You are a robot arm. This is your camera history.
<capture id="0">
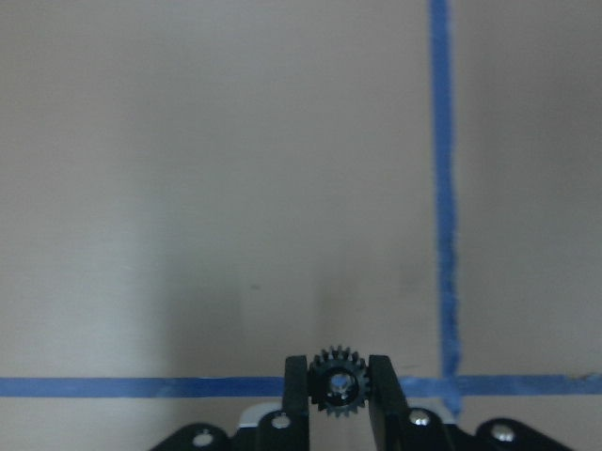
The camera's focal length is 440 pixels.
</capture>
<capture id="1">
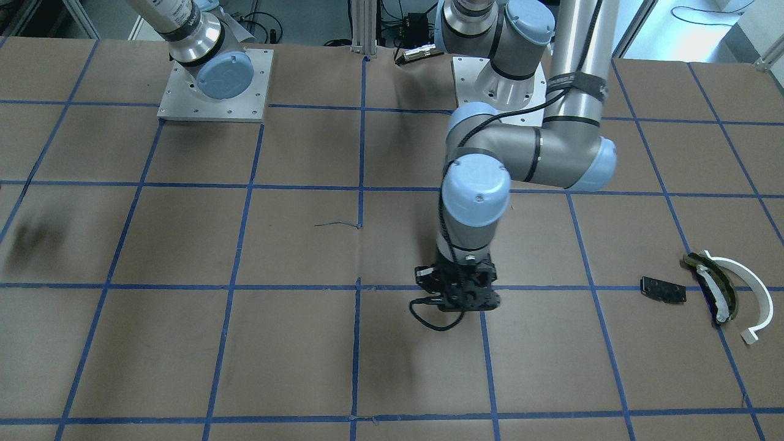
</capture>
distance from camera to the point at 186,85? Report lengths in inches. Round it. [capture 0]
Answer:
9
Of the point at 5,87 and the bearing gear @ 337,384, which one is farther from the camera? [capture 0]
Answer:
point at 5,87
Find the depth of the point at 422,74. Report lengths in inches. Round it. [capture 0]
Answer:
8
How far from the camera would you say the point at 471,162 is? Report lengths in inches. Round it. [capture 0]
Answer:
8
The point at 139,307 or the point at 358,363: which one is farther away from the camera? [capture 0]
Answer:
point at 139,307
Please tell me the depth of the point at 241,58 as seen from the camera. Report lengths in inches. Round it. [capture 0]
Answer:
9
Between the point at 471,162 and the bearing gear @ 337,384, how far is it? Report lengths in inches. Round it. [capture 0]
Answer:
5
